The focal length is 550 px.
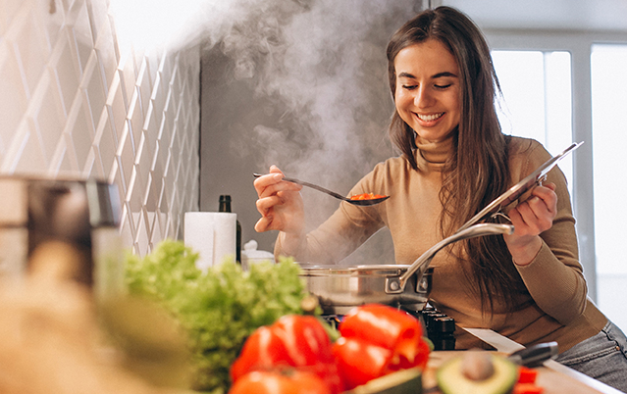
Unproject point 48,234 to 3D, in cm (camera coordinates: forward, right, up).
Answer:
(48, -23, -3)

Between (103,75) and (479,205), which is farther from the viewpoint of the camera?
(479,205)

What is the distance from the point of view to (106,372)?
17.1 inches

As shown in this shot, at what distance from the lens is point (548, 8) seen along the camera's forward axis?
10.4 feet

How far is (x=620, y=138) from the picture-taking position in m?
3.77

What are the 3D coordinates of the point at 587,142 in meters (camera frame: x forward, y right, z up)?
(3.33, 1.69, 0.34)

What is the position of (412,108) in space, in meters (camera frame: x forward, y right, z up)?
(1.61, 0.29, 0.26)

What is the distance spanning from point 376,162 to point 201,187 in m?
0.69

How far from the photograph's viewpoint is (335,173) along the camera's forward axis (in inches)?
83.5

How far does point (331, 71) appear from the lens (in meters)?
2.09

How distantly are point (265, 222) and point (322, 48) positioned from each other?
2.89 ft

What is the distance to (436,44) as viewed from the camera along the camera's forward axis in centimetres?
153

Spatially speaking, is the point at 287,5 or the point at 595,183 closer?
the point at 287,5

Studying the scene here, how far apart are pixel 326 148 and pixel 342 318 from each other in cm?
122

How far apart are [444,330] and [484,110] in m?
0.77

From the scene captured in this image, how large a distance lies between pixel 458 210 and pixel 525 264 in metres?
0.35

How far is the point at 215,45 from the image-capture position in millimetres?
2032

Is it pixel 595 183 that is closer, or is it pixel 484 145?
pixel 484 145

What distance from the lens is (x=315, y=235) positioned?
5.80 ft

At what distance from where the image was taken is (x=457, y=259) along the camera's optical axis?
144 centimetres

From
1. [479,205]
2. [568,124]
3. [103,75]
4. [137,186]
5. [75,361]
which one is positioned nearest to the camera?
[75,361]

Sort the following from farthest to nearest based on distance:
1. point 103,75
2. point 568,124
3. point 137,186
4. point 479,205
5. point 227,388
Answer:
point 568,124
point 479,205
point 137,186
point 103,75
point 227,388

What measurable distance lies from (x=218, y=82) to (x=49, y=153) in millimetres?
1408
